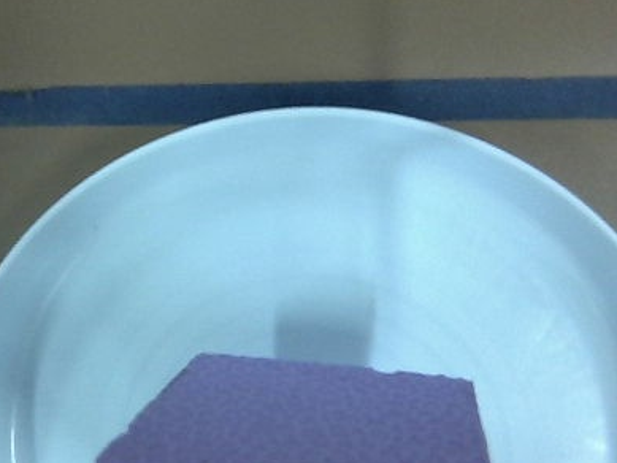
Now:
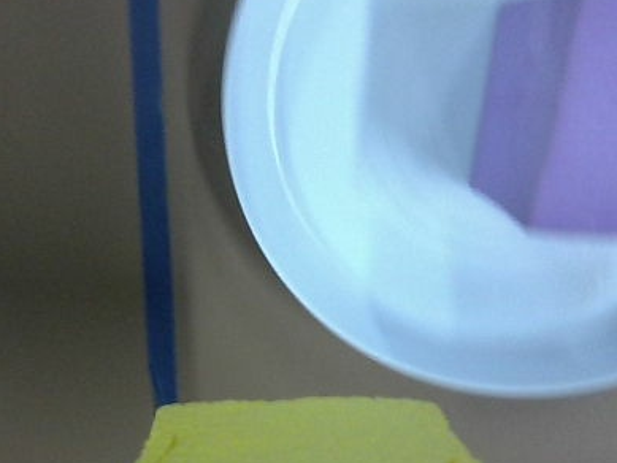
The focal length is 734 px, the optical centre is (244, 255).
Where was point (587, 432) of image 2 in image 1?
out of view
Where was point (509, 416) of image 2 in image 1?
out of view
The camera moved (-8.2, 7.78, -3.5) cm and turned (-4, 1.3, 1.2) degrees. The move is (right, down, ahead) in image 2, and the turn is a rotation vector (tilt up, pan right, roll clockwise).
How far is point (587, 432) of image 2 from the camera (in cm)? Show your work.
Match in image 1: out of view, so can't triangulate
Depth ~ 27.3 cm
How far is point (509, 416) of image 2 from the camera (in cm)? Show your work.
Match in image 1: out of view, so can't triangulate
Depth ~ 27.4 cm
